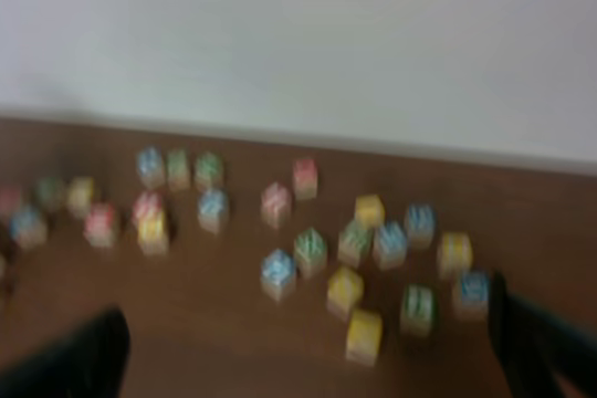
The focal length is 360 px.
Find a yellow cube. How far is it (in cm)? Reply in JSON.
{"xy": [370, 208], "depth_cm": 46.8}
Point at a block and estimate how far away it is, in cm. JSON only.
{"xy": [365, 321], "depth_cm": 36.5}
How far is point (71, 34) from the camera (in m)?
0.554
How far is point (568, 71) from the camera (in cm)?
45.1
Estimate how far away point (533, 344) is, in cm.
7.8
